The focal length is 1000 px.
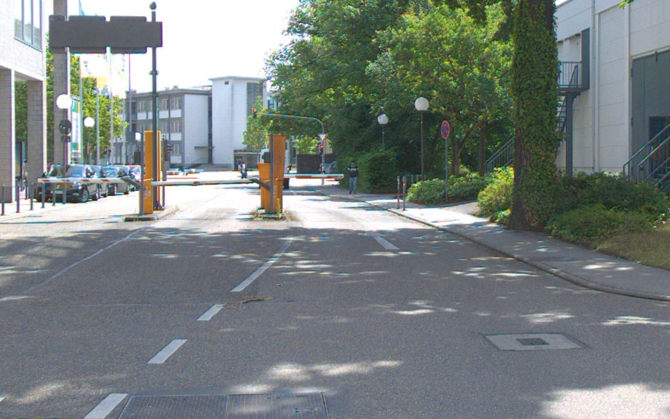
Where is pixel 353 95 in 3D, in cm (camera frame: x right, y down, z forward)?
(129, -743, 6859)

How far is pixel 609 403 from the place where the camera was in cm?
633

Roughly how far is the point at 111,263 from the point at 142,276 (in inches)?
74.2

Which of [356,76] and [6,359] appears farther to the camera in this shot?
[356,76]

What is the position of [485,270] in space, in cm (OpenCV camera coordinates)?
(208, 80, 1381)

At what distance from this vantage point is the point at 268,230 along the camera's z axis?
2154 cm

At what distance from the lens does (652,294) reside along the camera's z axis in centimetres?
1149

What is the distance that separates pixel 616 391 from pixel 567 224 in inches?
496

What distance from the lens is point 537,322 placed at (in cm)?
937

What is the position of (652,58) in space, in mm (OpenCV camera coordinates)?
(10705, -4844, 33054)

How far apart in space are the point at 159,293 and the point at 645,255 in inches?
297

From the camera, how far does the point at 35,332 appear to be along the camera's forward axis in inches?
363

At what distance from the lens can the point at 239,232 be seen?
20656 millimetres

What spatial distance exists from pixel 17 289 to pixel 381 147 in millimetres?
40547

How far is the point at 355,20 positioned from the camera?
5758 cm

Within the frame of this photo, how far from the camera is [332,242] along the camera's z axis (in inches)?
722

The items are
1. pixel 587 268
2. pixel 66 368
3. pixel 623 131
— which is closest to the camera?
pixel 66 368

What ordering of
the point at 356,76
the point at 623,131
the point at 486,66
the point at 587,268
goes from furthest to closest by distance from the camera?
the point at 356,76, the point at 486,66, the point at 623,131, the point at 587,268

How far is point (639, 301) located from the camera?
10.8 meters

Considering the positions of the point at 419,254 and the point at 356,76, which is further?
the point at 356,76

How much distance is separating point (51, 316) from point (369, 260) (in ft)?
19.7

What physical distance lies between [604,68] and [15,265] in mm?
28069

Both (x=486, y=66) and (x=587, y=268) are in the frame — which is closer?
(x=587, y=268)
